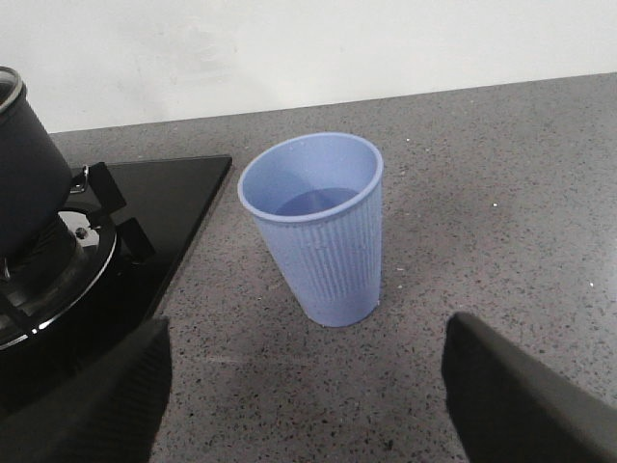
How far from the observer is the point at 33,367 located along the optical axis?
334 millimetres

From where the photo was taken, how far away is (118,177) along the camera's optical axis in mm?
508

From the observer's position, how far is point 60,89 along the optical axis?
23.40 inches

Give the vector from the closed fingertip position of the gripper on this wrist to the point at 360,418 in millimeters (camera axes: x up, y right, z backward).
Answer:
(-77, 26, -145)

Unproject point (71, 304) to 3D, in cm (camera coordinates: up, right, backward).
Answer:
(-6.4, -18.5, -36.6)

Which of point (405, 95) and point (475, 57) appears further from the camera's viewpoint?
point (405, 95)

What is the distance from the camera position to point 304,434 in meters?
0.263

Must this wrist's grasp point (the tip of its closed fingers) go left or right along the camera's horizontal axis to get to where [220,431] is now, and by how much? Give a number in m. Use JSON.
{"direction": "left", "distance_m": 0.054}

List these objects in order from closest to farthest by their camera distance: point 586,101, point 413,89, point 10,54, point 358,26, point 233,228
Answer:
point 233,228 → point 586,101 → point 358,26 → point 413,89 → point 10,54

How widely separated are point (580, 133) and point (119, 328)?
0.410m

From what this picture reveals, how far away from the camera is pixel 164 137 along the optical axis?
574mm

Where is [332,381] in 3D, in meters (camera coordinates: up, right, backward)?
(-0.096, 0.012, -0.283)

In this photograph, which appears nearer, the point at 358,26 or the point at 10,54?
the point at 358,26

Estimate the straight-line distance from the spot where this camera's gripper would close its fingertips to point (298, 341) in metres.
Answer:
0.198

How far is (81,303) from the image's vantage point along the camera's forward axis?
36.9 centimetres

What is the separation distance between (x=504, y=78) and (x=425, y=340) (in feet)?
1.098

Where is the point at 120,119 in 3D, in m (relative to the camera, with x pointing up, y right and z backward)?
(0.132, -0.249, -0.615)

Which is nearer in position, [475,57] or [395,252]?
[395,252]

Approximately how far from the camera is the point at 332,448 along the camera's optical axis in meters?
0.254

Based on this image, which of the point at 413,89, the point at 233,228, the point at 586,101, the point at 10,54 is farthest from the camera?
the point at 10,54

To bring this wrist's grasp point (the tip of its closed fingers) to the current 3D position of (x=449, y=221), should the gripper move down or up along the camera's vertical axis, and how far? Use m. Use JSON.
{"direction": "up", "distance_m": 0.032}

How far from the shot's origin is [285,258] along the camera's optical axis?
0.864 ft

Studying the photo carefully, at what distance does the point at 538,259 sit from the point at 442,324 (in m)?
0.084

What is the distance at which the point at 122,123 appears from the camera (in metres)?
0.619

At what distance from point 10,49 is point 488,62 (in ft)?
1.795

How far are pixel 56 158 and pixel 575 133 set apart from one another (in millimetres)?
434

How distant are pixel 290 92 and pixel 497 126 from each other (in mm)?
234
